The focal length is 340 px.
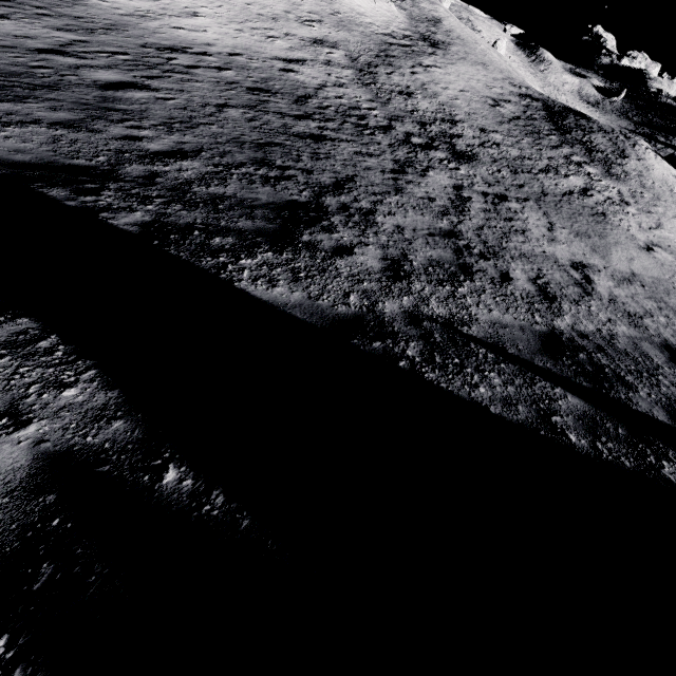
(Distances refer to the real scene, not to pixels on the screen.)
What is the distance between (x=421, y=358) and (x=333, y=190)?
19.9 ft

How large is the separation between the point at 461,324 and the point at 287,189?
5.19 meters

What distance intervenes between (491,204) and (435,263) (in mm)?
7182

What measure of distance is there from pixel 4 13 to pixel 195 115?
9433 millimetres

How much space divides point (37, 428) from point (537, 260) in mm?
11033

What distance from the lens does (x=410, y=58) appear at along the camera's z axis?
26.9 m

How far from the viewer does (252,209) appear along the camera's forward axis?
6.70 metres

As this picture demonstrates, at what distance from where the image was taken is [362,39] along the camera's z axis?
2617 cm

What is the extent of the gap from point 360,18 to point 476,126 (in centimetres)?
1843

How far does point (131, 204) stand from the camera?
5527 millimetres

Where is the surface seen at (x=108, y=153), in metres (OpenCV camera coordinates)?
(-4.67, -3.75, 6.88)

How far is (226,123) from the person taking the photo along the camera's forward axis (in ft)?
34.5

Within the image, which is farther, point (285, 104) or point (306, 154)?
point (285, 104)

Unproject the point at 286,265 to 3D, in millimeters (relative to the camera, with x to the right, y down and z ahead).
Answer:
(-809, -1142, 5336)

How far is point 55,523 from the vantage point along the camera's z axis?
6.12ft

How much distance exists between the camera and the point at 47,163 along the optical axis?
5965mm

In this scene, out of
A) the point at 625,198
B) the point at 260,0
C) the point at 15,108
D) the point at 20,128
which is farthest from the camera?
the point at 260,0

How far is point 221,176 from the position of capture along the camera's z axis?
7539 mm

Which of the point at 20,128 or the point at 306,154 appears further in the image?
the point at 306,154

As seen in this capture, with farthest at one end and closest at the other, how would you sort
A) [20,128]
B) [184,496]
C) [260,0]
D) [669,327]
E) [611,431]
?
[260,0] → [669,327] → [20,128] → [611,431] → [184,496]

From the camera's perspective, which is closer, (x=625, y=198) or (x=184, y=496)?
(x=184, y=496)

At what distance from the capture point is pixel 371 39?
88.9 ft

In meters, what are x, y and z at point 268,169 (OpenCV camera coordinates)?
(-1.76, -4.29, 8.60)
